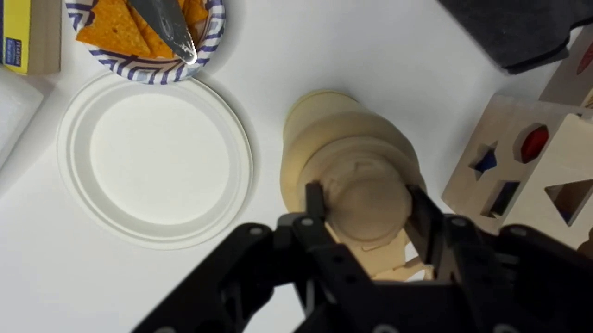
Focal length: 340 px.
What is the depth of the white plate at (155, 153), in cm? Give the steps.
Physical size ≈ 22.2 cm
Opposite edges: (57, 156), (251, 168)
Apparent size = √((251 − 57)² + (168 − 156)²) = 194 px
Depth = focal length × physical size / apparent size = 340 × 22.2 / 194 = 38.9 cm
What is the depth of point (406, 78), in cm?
38.3
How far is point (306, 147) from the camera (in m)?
0.19
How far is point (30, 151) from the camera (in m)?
0.41
